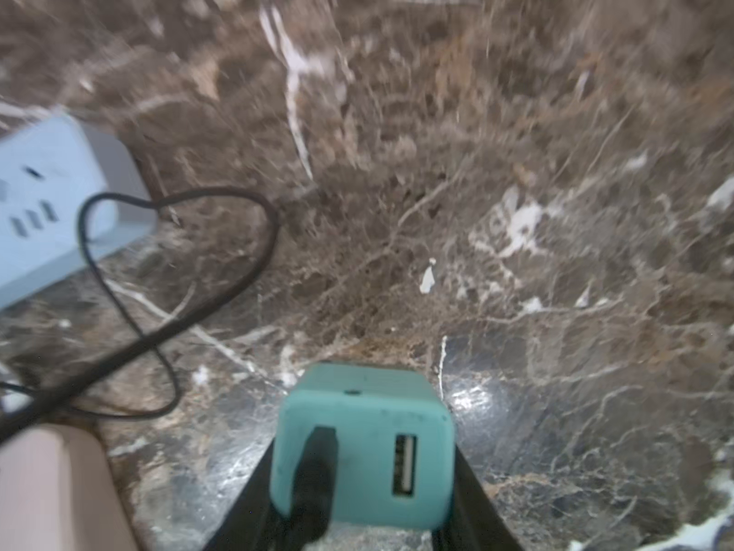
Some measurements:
Question: how to center the jaws on the power strip @ (3, 201)? left or right, up or down, how much
Roughly is fine. Write numbers in words.
Answer: left one hundred thirty-six millimetres, up fifty-eight millimetres

Question: Relative to the gripper, how far over to the left or right is the teal charger @ (389, 418)? Roughly is fine. Write numbers in words.
Answer: right six millimetres

Question: if the hand moves 90 millimetres straight ahead, does it still fall short of the power strip @ (3, 201)
Answer: no

